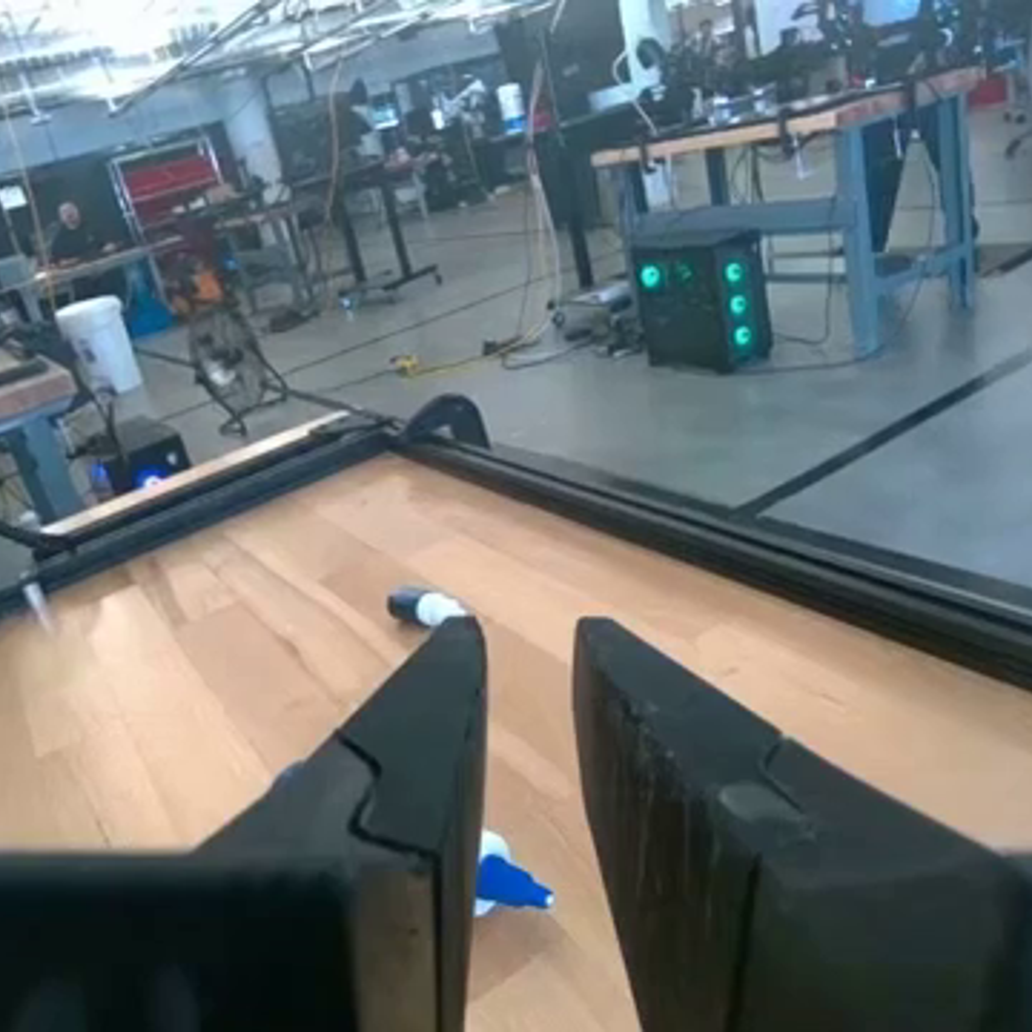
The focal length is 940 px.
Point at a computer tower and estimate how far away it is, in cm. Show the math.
Location: (698, 268)
Endpoints: (692, 231), (710, 367)
Size in pixels = √((710 − 692)² + (367 − 231)²) = 137 px
Actual size ≈ 49.1 cm
Depth = focal length × actual size / size in pixels = 940 × 49.1 / 137 = 336.9 cm
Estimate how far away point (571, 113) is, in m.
3.721
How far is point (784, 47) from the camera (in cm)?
315.5
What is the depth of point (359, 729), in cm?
7.8
